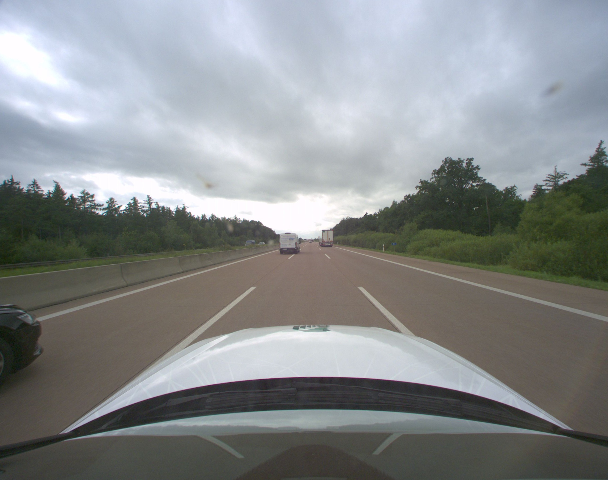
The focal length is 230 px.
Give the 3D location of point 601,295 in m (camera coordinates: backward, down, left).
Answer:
(-5.87, 1.44, -7.58)

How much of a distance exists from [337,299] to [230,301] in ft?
8.82

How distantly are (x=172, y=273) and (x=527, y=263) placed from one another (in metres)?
19.2

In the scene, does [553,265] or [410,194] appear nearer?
[553,265]

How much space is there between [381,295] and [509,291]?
11.9 feet

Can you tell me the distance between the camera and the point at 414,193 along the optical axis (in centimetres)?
6398

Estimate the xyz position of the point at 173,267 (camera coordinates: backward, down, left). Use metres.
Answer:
(-11.00, 1.38, 6.52)

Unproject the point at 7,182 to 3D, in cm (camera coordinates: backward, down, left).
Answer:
(-7609, -1845, 10066)

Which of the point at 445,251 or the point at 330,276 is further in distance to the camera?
the point at 445,251

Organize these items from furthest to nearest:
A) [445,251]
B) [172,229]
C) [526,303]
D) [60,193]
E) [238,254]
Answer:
1. [60,193]
2. [172,229]
3. [445,251]
4. [238,254]
5. [526,303]

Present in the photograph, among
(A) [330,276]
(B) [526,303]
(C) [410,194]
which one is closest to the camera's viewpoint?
(B) [526,303]

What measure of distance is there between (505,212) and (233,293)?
7395 cm

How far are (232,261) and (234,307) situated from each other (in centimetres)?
1280

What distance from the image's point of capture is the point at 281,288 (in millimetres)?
7217

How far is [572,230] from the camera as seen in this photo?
17864 millimetres

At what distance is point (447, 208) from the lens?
173 ft

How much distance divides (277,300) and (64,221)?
10396 centimetres

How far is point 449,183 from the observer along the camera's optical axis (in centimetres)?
5109

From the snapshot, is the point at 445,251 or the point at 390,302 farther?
the point at 445,251

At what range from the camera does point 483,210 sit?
66.4 metres

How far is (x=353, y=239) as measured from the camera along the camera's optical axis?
63605 mm

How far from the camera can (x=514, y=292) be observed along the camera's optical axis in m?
6.30

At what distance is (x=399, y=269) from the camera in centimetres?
1132
